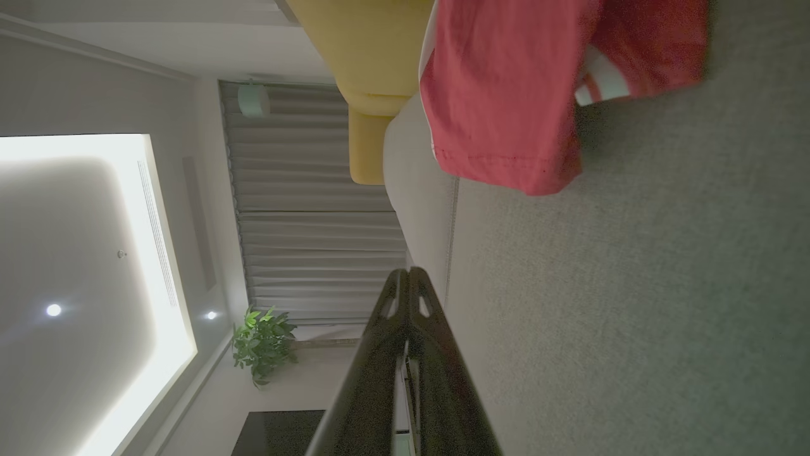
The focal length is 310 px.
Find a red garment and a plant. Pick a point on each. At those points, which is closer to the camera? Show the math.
Red garment: at (502, 76), depth ≈ 15.6 cm
Plant: at (262, 336), depth ≈ 353.4 cm
Compare the depths: 15.6 < 353.4
Closer to the camera: red garment
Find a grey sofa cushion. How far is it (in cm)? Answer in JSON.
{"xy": [420, 187], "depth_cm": 74.5}
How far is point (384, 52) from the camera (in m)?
0.72
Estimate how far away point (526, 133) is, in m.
0.16
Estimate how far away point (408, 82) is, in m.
1.08
